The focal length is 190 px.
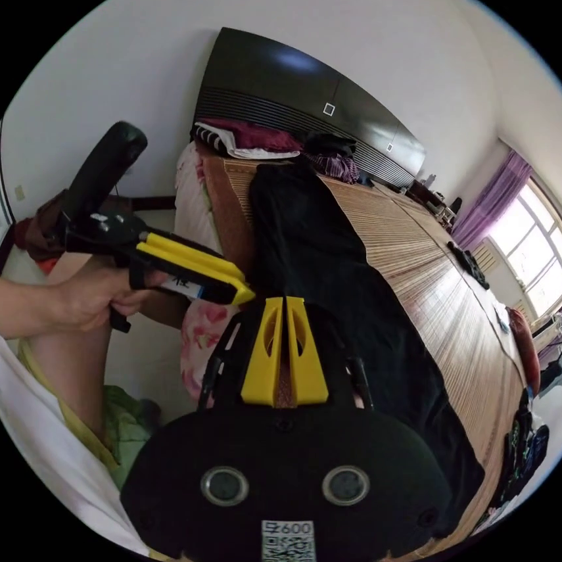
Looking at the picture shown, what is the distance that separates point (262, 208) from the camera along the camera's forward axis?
43.6 centimetres

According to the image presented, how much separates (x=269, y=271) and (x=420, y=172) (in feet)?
9.920

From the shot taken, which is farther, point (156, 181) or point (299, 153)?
point (156, 181)

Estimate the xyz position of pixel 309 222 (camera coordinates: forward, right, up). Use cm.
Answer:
(47.2, 7.5, 15.4)

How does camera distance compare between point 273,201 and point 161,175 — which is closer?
point 273,201

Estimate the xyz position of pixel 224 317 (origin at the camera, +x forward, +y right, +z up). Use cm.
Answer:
(30.2, -9.5, -6.2)

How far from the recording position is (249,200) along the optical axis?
1.551ft

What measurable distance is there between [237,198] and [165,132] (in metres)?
1.040

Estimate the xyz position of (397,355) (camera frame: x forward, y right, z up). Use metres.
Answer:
(0.317, 0.236, -0.152)

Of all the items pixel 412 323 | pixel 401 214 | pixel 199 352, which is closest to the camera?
pixel 199 352

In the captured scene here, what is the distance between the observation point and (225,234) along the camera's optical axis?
1.223ft

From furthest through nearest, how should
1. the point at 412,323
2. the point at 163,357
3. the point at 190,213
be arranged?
the point at 163,357
the point at 190,213
the point at 412,323

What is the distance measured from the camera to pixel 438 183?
2215 mm

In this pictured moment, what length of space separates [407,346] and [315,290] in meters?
0.244

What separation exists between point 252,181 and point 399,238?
0.670 m

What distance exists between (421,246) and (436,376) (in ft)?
2.367

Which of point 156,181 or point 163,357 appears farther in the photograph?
point 156,181

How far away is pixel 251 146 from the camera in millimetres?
617

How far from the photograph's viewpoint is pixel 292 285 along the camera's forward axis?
331mm

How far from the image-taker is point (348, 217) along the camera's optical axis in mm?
640

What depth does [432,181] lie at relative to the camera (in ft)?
6.548

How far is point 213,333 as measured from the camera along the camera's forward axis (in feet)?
0.961

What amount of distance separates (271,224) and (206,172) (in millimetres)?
323
